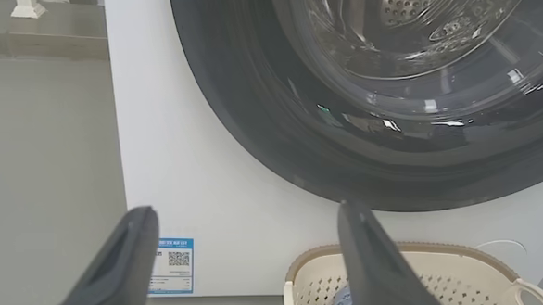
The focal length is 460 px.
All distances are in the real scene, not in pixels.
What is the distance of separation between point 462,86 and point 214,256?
34.2cm

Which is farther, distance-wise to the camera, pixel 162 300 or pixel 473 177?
pixel 162 300

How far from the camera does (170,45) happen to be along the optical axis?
0.398 metres

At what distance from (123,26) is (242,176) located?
195 millimetres

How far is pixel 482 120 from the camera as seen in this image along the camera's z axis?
0.467 metres

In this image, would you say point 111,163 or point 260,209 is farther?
point 111,163

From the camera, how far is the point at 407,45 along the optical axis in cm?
47.2

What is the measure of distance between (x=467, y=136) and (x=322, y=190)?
154mm

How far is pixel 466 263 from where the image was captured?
0.584 metres

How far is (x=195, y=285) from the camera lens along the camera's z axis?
59.5 centimetres

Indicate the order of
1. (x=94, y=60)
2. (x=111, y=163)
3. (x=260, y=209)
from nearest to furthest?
(x=260, y=209)
(x=111, y=163)
(x=94, y=60)

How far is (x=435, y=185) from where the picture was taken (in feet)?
1.584

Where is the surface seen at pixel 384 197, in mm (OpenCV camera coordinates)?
(116, 47, 485)

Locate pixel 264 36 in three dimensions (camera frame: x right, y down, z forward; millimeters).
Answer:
(-6, -98, 387)

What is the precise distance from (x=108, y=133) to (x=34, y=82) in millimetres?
309

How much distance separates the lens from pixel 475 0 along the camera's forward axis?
0.450 meters

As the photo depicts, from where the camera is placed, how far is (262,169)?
1.612ft

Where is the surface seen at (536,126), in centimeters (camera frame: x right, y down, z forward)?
(26.0, -2.5, 45.8)

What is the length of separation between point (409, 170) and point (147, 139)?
0.262 m

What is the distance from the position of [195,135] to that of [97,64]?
2.661ft

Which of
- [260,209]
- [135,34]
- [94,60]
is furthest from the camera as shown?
[94,60]

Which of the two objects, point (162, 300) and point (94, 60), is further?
point (94, 60)

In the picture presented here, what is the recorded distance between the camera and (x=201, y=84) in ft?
1.287
